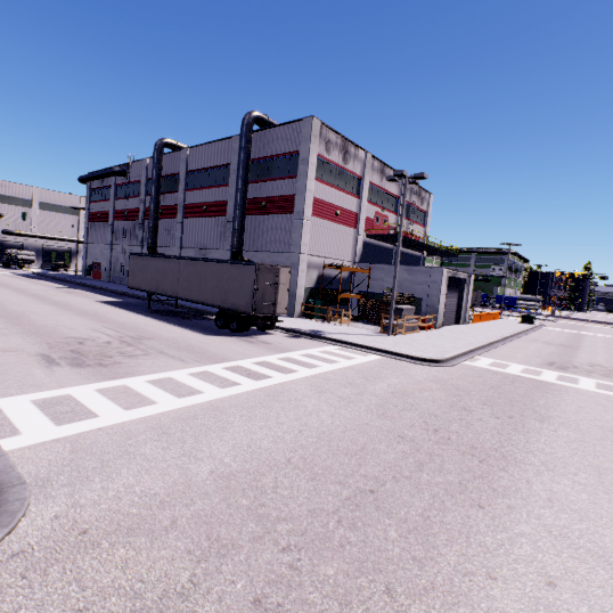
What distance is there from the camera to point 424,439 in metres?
8.66

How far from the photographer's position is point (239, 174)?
28878 millimetres

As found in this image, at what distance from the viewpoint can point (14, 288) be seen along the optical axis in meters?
31.3

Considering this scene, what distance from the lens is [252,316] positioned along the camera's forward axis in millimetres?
20367

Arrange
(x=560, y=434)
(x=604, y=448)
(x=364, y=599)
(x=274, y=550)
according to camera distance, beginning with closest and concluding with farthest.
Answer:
(x=364, y=599) → (x=274, y=550) → (x=604, y=448) → (x=560, y=434)

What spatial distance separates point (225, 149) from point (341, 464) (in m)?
32.1

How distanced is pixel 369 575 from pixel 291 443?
11.3ft

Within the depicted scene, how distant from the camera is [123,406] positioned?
881 centimetres

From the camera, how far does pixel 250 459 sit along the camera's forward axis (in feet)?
22.7

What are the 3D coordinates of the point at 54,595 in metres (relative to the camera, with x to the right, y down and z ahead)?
(-2.63, 3.00, 3.82)

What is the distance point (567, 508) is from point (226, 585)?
5.85 metres

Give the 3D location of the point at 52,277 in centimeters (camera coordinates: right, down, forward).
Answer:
(-3350, -391, 4761)

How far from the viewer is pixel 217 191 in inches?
1325

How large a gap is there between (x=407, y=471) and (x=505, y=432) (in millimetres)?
4069

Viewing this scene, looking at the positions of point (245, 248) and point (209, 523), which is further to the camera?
point (245, 248)

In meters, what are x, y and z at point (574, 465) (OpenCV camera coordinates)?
(5.84, 3.45, 8.09)

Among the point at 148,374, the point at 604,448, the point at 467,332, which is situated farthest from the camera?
the point at 467,332

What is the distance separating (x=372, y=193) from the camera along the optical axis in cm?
3493

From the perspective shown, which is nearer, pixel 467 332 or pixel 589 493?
pixel 589 493

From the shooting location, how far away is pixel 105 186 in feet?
159

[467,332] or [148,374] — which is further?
[467,332]

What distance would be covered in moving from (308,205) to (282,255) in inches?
171

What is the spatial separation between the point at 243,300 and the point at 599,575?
1693 centimetres
